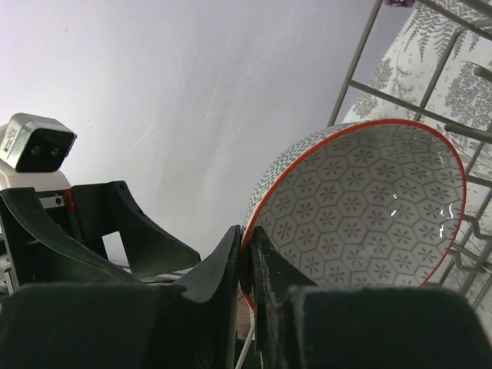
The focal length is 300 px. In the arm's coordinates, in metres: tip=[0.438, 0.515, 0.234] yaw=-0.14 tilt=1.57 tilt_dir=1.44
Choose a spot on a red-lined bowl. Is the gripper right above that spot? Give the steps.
Red-lined bowl: pixel (359, 204)
Going straight down, the gripper lands at: (371, 253)
Error right in the picture ≈ 0.013 m (as if seen from straight overhead; perspective puts the point's pixel left of the landing spot)
Error up in the picture ≈ 0.024 m
Picture right, in the arm's axes = (cos(yaw), sin(yaw)) = (cos(-0.14), sin(-0.14)) = (0.990, -0.140)
Picture up, in the arm's axes = (-sin(yaw), cos(yaw)) = (0.140, 0.990)
Move = error right · picture right + error up · picture up = 0.013 · (0.990, -0.140) + 0.024 · (0.140, 0.990) = (0.016, 0.022) m
Goal = tip + move = (0.438, 0.515) + (0.016, 0.022) = (0.454, 0.537) m
Length of the move = √(0.016² + 0.022²) = 0.027 m
Lined up (within 0.02 m)? 0.027 ≥ 0.02, so no
